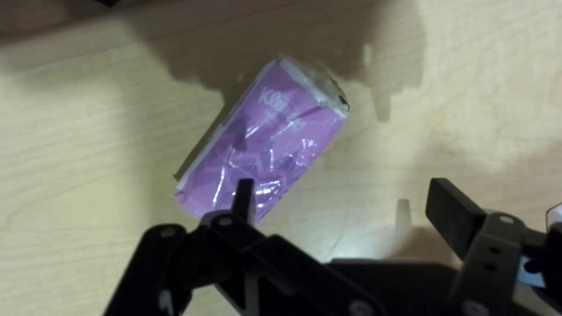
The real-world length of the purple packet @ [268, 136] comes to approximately 12.3 cm.
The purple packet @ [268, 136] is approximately 6.6 cm in width.
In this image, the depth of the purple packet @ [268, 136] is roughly 19.1 cm.
